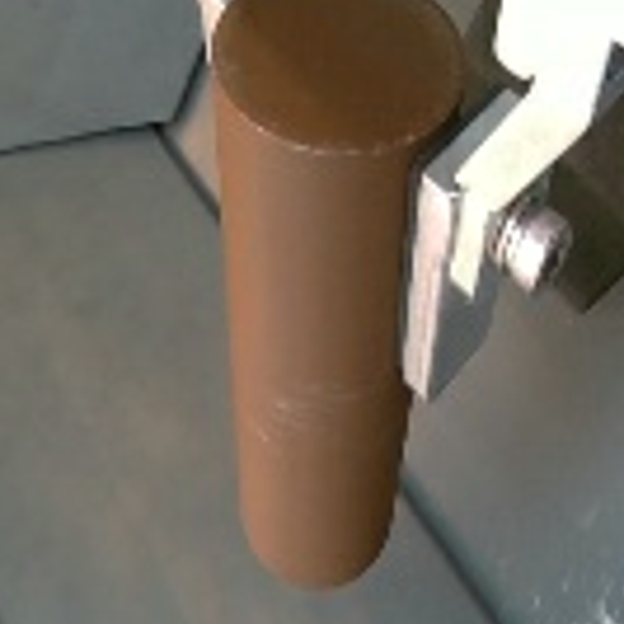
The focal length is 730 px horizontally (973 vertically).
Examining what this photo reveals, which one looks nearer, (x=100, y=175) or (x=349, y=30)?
(x=349, y=30)

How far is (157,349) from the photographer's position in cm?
43.3

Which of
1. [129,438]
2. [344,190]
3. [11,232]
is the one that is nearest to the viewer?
[344,190]

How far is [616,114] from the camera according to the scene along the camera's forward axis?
1.070 feet

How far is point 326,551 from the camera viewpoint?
16.1 centimetres

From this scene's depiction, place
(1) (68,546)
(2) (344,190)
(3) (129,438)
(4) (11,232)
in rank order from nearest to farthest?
1. (2) (344,190)
2. (1) (68,546)
3. (3) (129,438)
4. (4) (11,232)

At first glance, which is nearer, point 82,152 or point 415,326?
point 415,326

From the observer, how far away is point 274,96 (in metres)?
0.11

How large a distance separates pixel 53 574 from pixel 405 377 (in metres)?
0.30

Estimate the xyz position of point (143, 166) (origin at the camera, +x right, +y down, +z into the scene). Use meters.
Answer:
(-0.112, -0.071, 0.496)

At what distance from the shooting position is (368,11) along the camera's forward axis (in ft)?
0.41

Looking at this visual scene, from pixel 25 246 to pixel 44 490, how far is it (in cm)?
13.3

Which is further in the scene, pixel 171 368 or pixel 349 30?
pixel 171 368

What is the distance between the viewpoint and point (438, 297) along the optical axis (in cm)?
11.5

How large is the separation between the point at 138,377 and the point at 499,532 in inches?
8.35

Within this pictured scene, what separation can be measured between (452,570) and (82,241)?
27.6 centimetres

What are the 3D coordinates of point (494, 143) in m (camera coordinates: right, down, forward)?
(0.026, -0.018, 0.105)

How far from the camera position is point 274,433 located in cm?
14.2

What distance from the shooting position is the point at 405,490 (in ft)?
1.30

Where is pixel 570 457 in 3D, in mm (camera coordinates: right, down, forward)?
(122, 52, 342)

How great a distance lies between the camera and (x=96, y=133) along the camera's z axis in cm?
50.8

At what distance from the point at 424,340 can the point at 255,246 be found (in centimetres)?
3.0

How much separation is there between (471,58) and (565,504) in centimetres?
16.9
